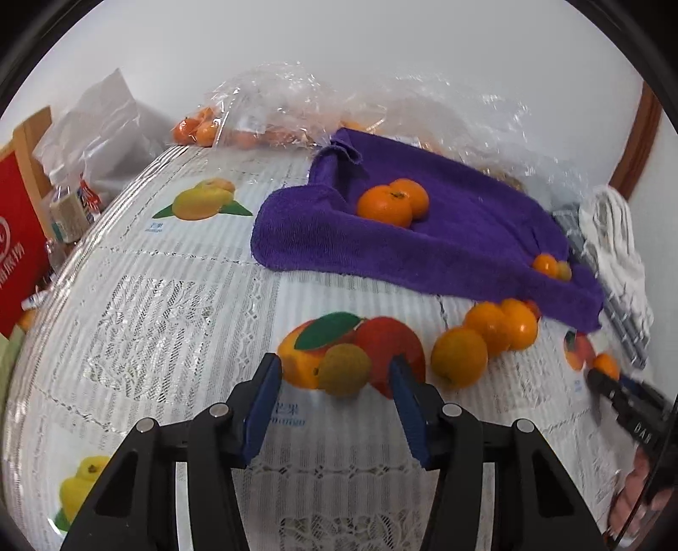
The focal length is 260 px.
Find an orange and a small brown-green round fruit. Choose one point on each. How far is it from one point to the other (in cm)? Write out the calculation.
Orange: pixel (380, 203), depth ≈ 17.4 cm
Small brown-green round fruit: pixel (344, 368), depth ≈ 11.4 cm
Difference across the image ≈ 10.1 cm
Depth difference = 17.4 − 11.4 = 6.0 cm
Straight-line distance = √(difference across the image² + depth difference²) = √(10.1² + 6.0²) = 11.7 cm
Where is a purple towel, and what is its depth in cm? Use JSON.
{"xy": [481, 236], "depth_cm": 23.8}
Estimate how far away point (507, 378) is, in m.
0.143
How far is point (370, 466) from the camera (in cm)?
10.0
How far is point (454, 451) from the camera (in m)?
0.053
